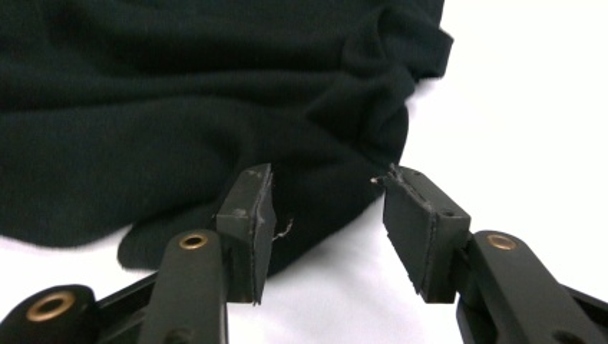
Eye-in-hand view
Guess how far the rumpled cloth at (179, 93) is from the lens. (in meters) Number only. 0.132
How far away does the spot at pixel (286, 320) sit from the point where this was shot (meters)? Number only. 0.132
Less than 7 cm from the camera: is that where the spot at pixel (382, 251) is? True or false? false
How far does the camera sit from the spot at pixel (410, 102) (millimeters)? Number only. 183
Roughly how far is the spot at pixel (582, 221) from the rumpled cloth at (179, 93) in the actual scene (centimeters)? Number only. 20.0
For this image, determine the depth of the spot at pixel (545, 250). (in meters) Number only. 0.147
